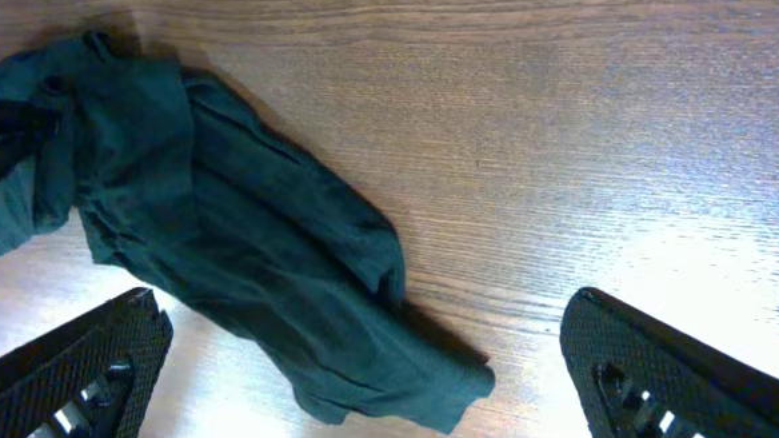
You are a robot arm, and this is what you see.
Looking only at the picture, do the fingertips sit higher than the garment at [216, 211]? no
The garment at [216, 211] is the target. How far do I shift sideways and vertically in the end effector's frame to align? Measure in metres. left 0.100 m; down 0.058 m
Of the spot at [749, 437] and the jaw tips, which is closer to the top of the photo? the jaw tips
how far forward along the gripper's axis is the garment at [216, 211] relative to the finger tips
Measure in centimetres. 19.0 cm
